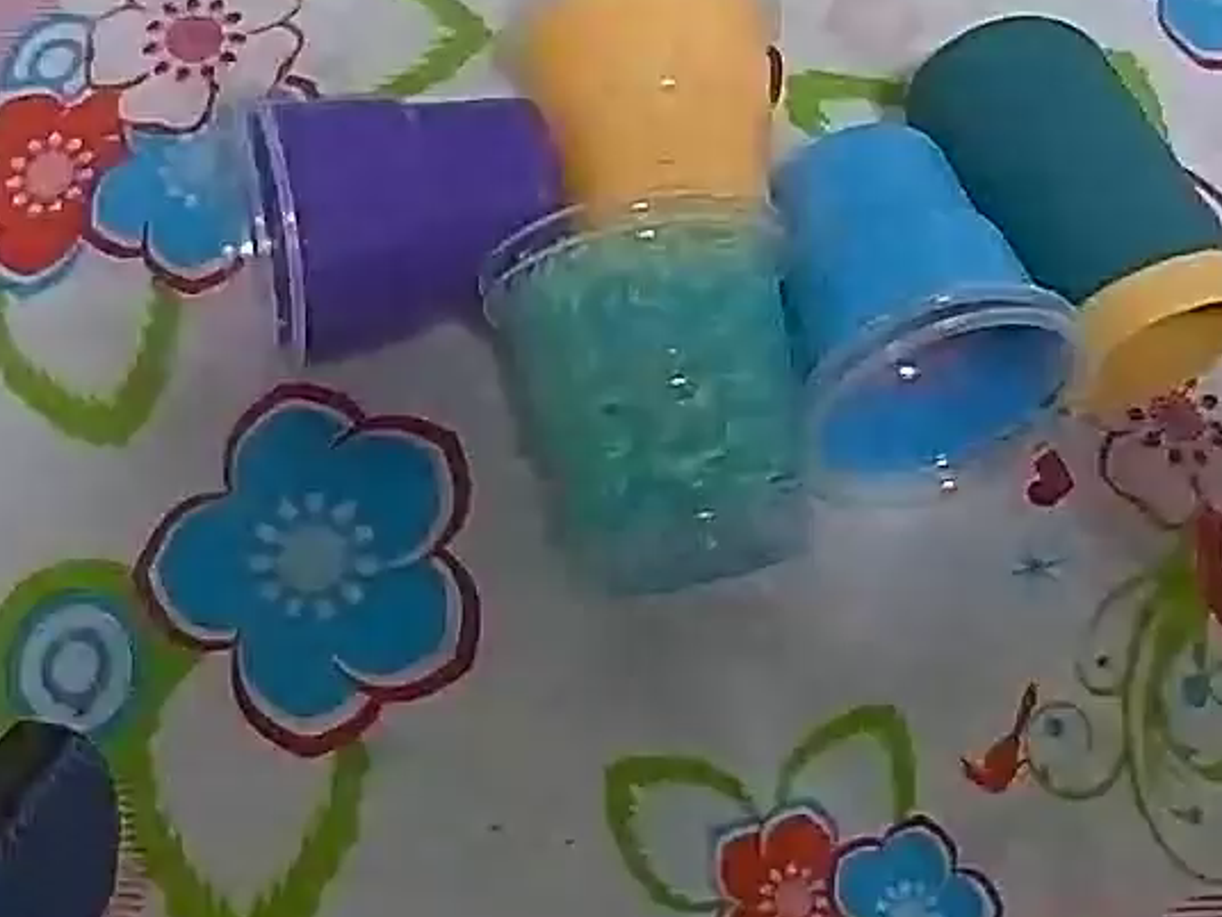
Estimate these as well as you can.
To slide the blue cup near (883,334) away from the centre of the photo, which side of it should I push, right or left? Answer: left
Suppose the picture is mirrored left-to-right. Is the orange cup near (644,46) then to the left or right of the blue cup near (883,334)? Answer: right
